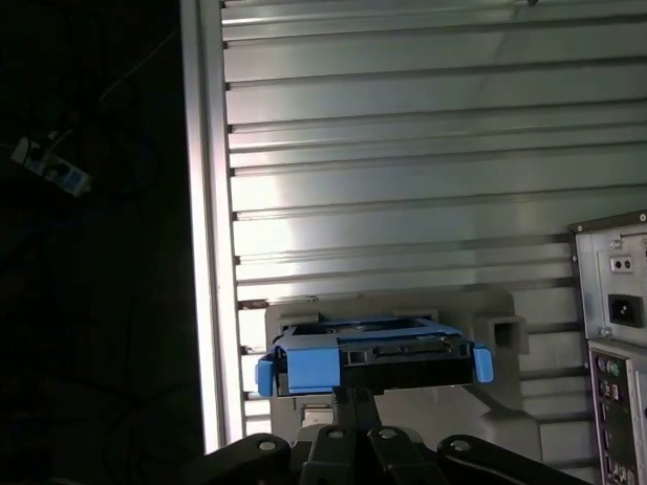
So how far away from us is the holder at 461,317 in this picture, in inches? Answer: Approximately 14.2 in
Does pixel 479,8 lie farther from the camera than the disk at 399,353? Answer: Yes
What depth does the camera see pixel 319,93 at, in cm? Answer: Approximately 38.0 cm
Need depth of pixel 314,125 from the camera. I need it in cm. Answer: Approximately 37.9 cm
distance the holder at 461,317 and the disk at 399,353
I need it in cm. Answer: Approximately 16.9 cm
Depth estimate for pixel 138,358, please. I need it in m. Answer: Approximately 1.179 m
